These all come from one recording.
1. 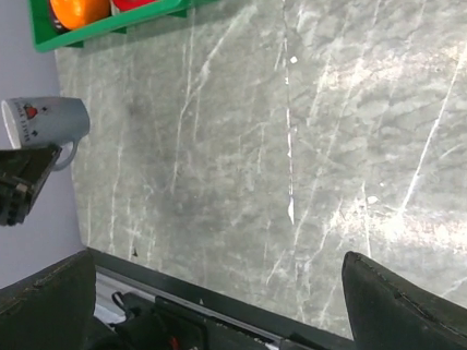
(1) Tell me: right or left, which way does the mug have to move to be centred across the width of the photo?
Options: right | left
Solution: right
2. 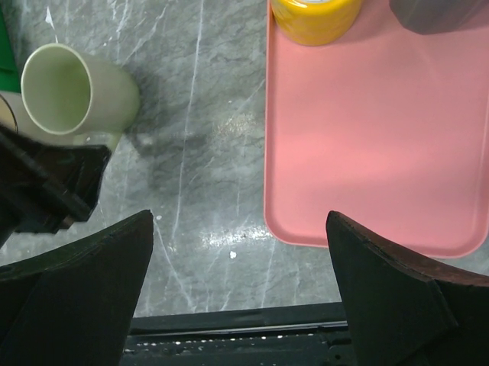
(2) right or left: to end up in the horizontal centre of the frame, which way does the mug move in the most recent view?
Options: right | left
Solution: right
